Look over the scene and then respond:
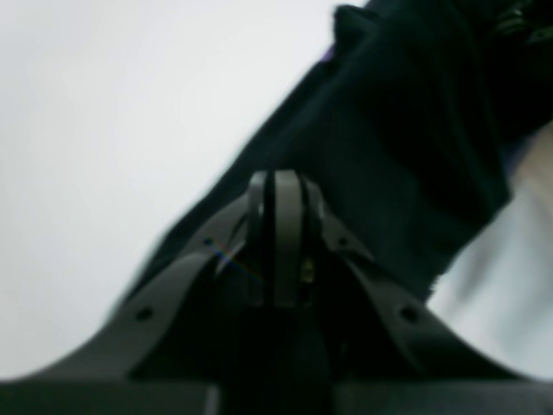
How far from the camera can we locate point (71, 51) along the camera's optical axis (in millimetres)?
195

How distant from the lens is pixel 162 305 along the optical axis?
0.064 meters

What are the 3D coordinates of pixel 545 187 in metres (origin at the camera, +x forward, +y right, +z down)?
(0.189, 0.167, -0.012)

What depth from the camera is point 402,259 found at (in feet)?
0.555

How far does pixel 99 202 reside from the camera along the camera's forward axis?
0.186 meters

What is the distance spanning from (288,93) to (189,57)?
6.5 cm

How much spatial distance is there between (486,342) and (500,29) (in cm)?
17.9

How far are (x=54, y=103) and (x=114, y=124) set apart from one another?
40mm

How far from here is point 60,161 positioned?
18.9cm

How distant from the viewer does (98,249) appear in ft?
0.600

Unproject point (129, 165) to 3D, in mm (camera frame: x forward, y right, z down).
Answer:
(188, -87, -25)

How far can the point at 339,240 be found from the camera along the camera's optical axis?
8.8 centimetres

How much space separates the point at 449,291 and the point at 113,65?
0.797 ft

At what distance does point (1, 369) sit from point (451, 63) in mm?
314

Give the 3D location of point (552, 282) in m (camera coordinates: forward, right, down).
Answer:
(0.184, 0.167, 0.045)

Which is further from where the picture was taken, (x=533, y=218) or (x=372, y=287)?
(x=533, y=218)

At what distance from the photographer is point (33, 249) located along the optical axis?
0.184m

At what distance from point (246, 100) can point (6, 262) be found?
0.560ft

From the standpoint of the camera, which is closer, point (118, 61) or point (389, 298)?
point (389, 298)

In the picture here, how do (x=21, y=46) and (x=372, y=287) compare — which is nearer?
(x=372, y=287)

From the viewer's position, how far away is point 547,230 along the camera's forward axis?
18.7 centimetres
